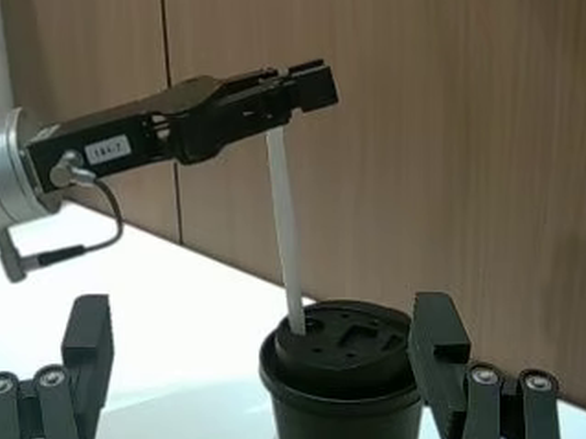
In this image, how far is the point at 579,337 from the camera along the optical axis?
485 millimetres

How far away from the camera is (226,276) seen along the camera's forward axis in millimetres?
700

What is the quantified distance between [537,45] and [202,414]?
32.5cm

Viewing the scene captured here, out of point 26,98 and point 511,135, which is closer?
point 511,135

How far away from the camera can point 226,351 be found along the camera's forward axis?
1.898ft

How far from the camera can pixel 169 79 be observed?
0.71 m

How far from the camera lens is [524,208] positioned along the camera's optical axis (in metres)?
0.48

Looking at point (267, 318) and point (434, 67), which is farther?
point (267, 318)

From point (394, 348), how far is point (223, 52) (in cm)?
37.1

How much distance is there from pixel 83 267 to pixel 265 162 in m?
0.24

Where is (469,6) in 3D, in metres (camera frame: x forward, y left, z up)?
(0.452, -0.108, 0.132)

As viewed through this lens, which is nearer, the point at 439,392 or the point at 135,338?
the point at 439,392

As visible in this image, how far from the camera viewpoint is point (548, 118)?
44.4 cm

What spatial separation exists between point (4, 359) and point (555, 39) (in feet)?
1.58

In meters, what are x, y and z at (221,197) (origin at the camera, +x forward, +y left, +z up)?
(0.716, 0.072, 0.022)

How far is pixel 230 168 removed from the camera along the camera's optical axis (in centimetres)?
68.9

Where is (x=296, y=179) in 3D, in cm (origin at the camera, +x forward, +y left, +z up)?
(62.1, -0.2, 3.5)

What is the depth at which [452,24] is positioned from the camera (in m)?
0.47

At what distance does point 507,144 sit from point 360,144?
12.1 cm

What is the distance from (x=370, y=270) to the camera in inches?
23.44

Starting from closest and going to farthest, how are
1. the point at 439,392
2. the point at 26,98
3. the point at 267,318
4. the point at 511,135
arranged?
the point at 439,392
the point at 511,135
the point at 267,318
the point at 26,98

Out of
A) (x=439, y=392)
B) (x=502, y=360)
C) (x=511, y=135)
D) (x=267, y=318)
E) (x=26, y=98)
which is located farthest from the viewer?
(x=26, y=98)

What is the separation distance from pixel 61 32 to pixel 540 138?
2.004 feet
